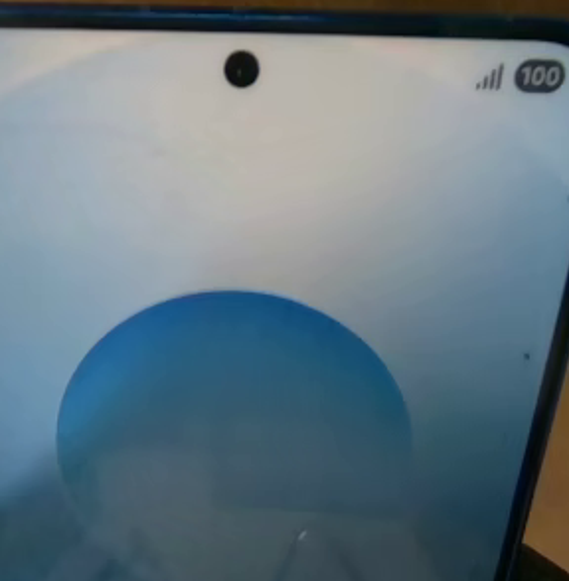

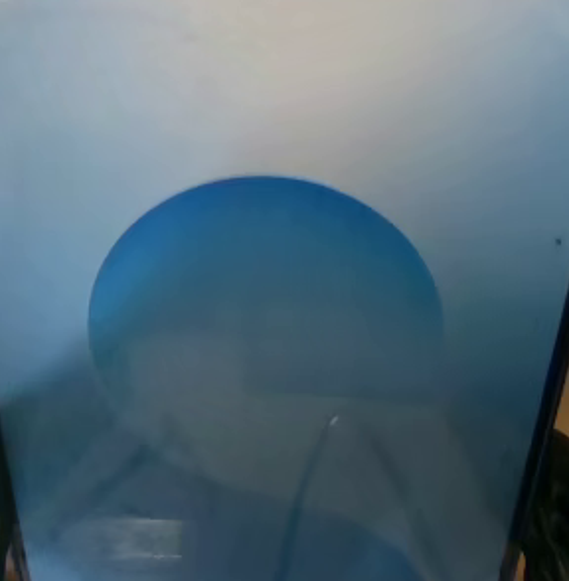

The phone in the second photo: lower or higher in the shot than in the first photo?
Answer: higher
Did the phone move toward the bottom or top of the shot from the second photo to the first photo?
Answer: bottom
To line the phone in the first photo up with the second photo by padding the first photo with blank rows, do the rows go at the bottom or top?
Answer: bottom
